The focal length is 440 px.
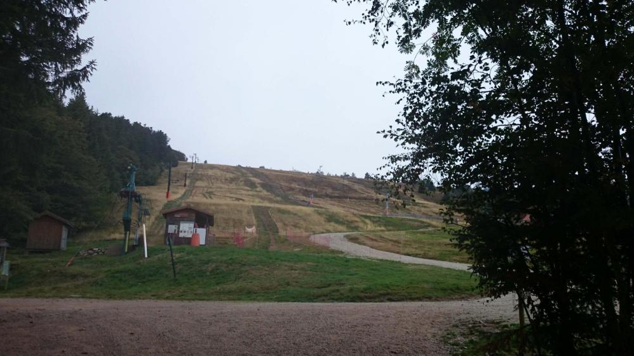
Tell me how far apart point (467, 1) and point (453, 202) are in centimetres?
256

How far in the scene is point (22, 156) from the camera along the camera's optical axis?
1222 centimetres

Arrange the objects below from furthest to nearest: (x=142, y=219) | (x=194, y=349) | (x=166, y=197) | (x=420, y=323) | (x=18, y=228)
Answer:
(x=166, y=197) > (x=142, y=219) > (x=18, y=228) > (x=420, y=323) > (x=194, y=349)

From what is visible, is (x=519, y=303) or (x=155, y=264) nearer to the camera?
(x=519, y=303)

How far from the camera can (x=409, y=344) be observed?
25.8 feet

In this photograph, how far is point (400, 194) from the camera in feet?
22.7

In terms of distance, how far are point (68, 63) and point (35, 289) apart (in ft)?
43.5

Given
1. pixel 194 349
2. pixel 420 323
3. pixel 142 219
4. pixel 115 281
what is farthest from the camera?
pixel 142 219

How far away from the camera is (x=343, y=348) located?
7.62m

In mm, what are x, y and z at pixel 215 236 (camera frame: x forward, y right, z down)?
(40966, -9431, 5409)

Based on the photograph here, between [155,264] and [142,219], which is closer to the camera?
[155,264]

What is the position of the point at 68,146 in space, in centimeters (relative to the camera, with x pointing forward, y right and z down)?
(4576, -2571, -322)

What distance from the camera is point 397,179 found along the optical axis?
642 cm

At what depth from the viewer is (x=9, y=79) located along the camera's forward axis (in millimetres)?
10103

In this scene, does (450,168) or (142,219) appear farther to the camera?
(142,219)

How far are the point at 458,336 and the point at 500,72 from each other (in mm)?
5283

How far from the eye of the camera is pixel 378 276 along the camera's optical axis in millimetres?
19614

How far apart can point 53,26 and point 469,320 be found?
11.7 metres

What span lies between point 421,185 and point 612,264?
98.3 inches

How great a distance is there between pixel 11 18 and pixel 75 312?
23.3 ft

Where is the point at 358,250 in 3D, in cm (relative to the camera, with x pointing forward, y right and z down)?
(3782, 356, 624)

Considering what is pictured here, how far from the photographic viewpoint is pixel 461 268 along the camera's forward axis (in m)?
27.3

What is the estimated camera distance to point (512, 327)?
9.11m
